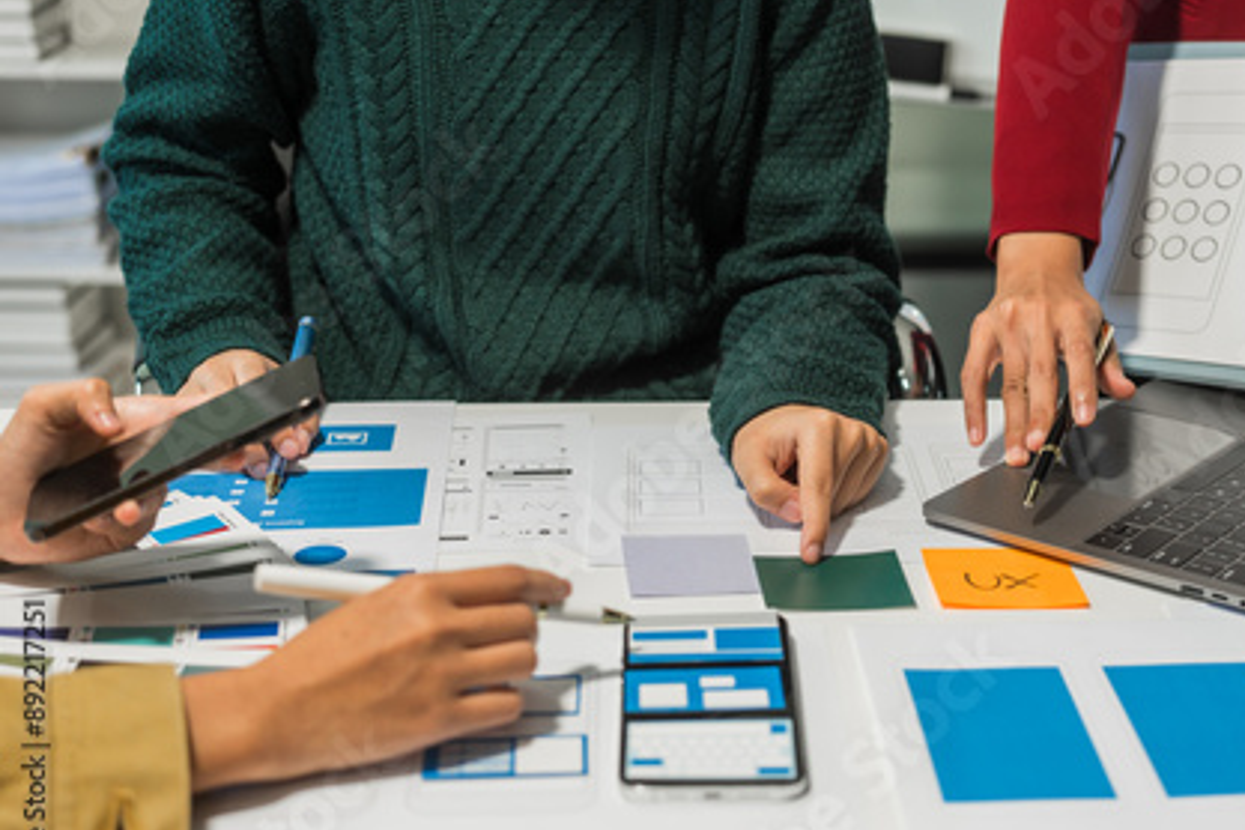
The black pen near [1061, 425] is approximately 0.009 meters in width.
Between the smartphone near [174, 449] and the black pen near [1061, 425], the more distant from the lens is the black pen.
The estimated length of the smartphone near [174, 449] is 0.162 meters.
